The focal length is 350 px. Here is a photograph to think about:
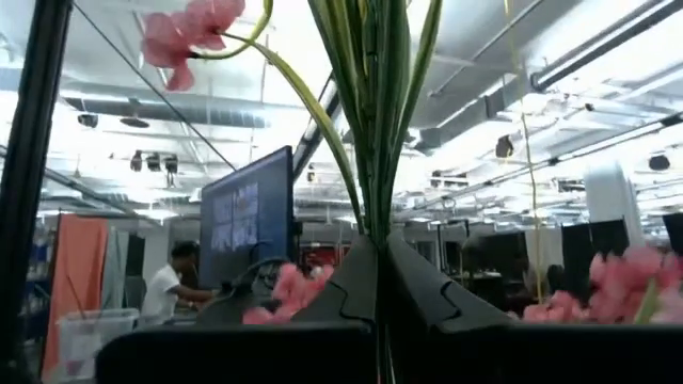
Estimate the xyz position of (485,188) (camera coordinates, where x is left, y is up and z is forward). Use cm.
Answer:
(-212.8, 8.4, 522.8)

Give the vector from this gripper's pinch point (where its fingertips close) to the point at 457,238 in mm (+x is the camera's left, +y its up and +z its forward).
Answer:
(-1599, -619, 4824)

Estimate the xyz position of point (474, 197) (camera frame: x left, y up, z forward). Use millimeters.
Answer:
(-1952, -61, 5194)

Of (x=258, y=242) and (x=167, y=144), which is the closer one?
(x=258, y=242)

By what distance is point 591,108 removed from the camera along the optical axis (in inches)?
170.43

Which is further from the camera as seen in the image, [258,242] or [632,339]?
[258,242]

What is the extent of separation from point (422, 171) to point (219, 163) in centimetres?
297.7

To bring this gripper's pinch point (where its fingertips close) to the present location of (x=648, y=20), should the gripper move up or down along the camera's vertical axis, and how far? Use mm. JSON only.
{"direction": "up", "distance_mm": 1527}

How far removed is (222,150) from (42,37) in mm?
4524

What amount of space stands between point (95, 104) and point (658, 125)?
7095mm

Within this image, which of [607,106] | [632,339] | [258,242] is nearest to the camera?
[632,339]

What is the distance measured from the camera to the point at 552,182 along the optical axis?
5327 millimetres

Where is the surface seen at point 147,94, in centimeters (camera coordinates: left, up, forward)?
(221.7, 112.0, 386.3)

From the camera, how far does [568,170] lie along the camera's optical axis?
5297 mm

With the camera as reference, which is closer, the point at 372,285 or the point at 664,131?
the point at 372,285

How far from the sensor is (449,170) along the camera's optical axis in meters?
5.234

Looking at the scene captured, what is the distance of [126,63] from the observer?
11.436 ft

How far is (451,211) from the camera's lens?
16.742 ft

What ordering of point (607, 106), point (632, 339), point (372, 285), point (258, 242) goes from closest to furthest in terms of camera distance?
1. point (632, 339)
2. point (372, 285)
3. point (258, 242)
4. point (607, 106)

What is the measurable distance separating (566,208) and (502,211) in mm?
1063

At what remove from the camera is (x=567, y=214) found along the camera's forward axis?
5324 millimetres

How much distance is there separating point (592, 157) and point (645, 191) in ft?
2.560

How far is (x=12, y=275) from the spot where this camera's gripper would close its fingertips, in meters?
0.605

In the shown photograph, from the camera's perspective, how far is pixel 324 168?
15.438ft

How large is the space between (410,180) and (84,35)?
4.132 meters

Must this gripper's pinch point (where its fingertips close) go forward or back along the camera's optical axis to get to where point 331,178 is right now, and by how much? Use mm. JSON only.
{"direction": "forward", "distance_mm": 4590}

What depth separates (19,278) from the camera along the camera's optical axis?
486mm
